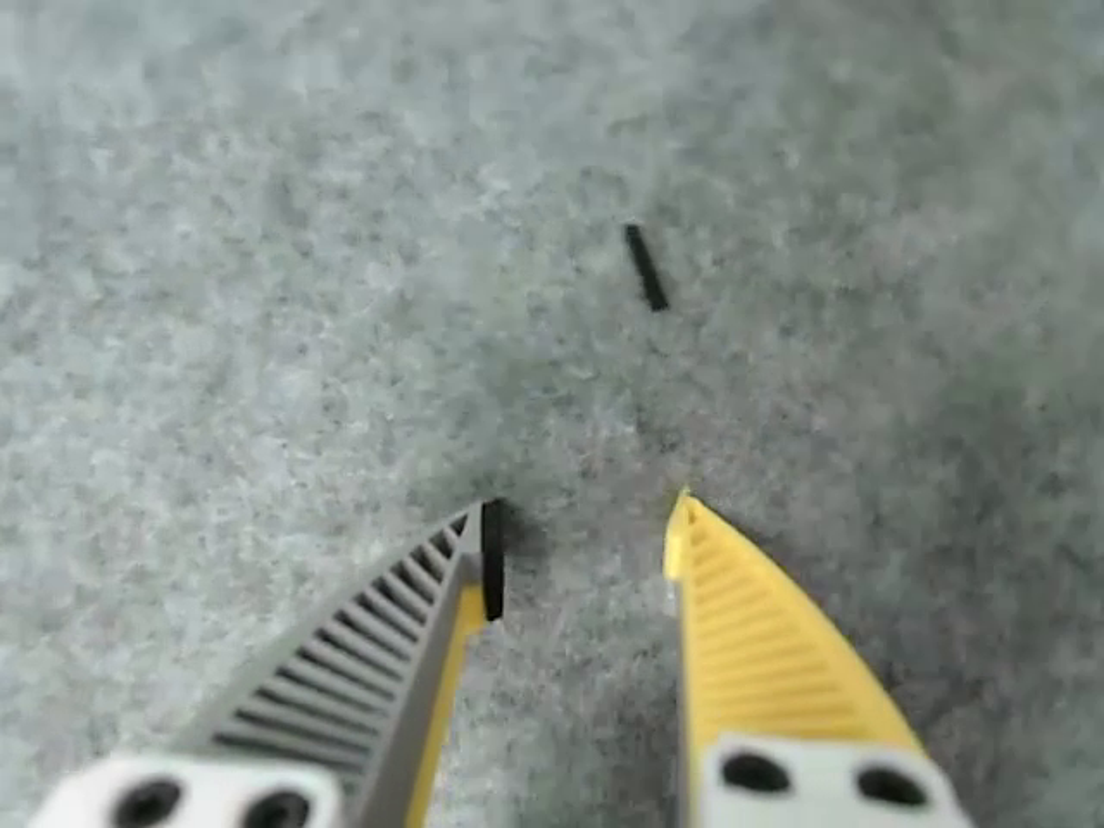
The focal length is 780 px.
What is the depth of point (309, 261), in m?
0.108
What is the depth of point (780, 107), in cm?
10.1
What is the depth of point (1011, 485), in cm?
11.5
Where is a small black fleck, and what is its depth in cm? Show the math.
Position in the image: (642, 266)
Opposite edges: (630, 223), (659, 310)
Apparent size = sqrt((659 - 630)^2 + (310 - 223)^2) = 92 px
True size: about 1.2 cm
Distance = focal length * true size / apparent size = 780 * 1.2 / 92 = 10.2 cm
